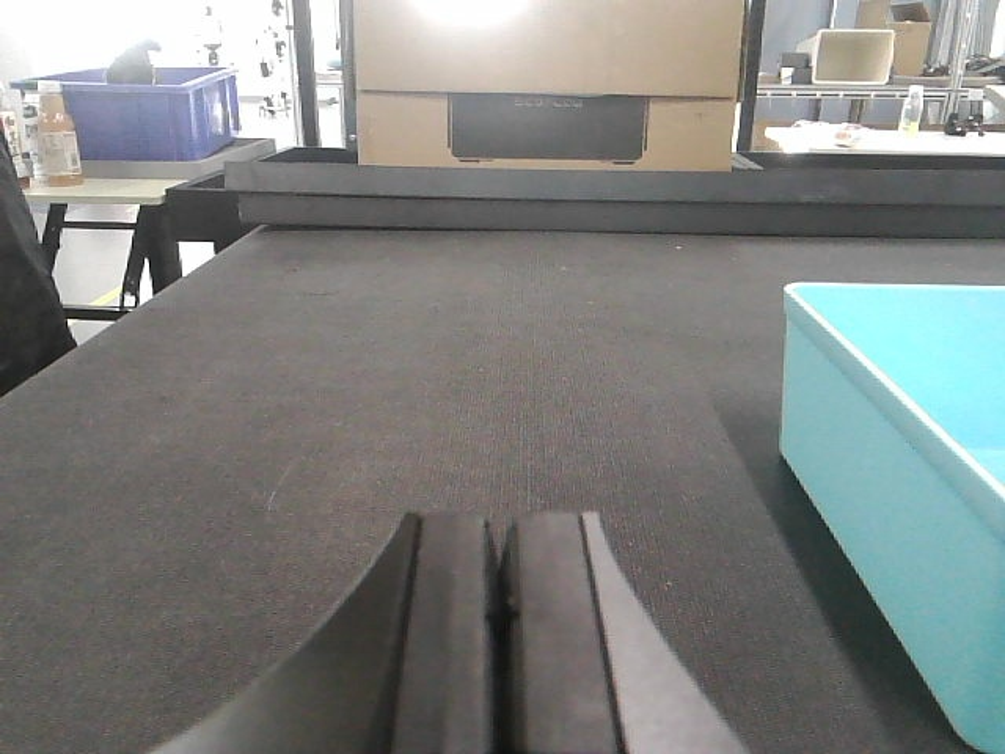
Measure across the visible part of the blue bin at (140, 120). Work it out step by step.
True span ≈ 13.4 cm
Endpoints: (140, 85), (140, 159)
Apparent span = 159 - 85 = 74 px
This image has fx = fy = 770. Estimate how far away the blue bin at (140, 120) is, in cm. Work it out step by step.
Distance = focal length · true span / apparent span = 770 · 13.4 / 74 = 139.4 cm
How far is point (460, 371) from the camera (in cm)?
56.5
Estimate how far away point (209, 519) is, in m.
0.39
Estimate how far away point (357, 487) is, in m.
0.42
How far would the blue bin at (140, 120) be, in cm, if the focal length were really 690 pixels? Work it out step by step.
Distance = focal length · true span / apparent span = 690 · 13.4 / 74 = 124.9 cm
